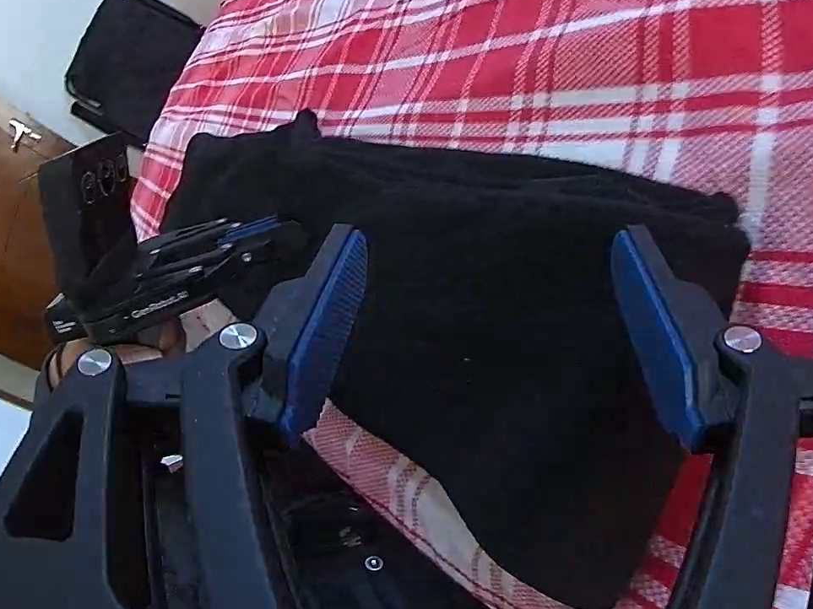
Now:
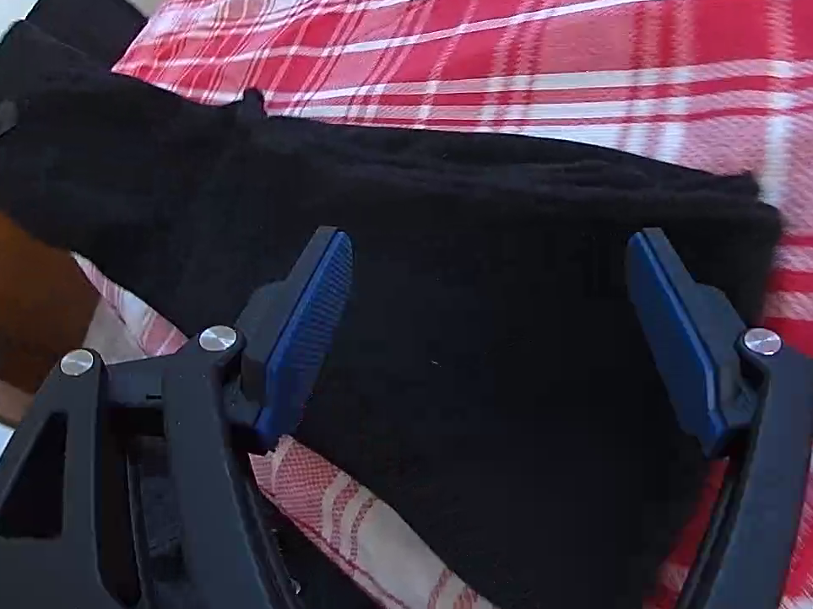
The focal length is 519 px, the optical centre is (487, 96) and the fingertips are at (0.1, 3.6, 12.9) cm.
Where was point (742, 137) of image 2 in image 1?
[730, 154]
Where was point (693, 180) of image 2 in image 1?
[683, 198]
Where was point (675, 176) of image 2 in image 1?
[667, 195]
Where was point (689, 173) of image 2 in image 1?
[680, 192]
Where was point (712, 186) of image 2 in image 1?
[699, 205]
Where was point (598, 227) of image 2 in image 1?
[594, 233]
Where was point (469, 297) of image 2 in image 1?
[491, 306]
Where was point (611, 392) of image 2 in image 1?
[606, 389]
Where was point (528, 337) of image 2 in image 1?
[538, 341]
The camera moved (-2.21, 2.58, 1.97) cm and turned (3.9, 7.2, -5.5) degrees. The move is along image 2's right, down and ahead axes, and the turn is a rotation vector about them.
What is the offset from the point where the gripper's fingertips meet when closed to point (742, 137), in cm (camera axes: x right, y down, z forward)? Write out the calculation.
Match in image 1: (730, 154)
Lens distortion: large, but it has little effect on this depth
Corrected for the turn = (730, 154) rotated by (-3.9, -7.2, 5.5) degrees = (649, 206)
Shift in x = 649 - 742 = -93 px
Pixels from centre = 649 - 487 = 162 px
Depth = (focal length * move right - pixels from centre * move ahead) / shift = (519 * (-2.21) - 162 * 1.97) / (-93) = (-1146.99 - 319.14) / (-93) = -1466.13 / (-93) = 15.8 cm
Right of the camera ~ 8.5 cm
Down from the camera ~ 1.3 cm
From the fingertips = (right, down, depth) - fingertips = (8.5, 1.3, 15.8) - (0.1, 3.6, 12.9) = (8.4, -2.3, 2.9) cm
Between the fingers? no
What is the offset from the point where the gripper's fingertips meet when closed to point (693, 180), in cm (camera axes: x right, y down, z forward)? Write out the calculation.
Match in image 1: (683, 198)
Lens distortion: small
Corrected for the turn = (683, 198) rotated by (-3.9, -7.2, 5.5) degrees = (602, 246)
Shift in x = 602 - 693 = -91 px
Pixels from centre = 602 - 487 = 115 px
Depth = (focal length * move right - pixels from centre * move ahead) / shift = (519 * (-2.21) - 115 * 1.97) / (-91) = (-1146.99 - 226.55) / (-91) = -1373.54 / (-91) = 15.1 cm
Right of the camera ~ 6.5 cm
Down from the camera ~ 2.6 cm
From the fingertips = (right, down, depth) - fingertips = (6.5, 2.6, 15.1) - (0.1, 3.6, 12.9) = (6.4, -1.0, 2.2) cm
Between the fingers? no
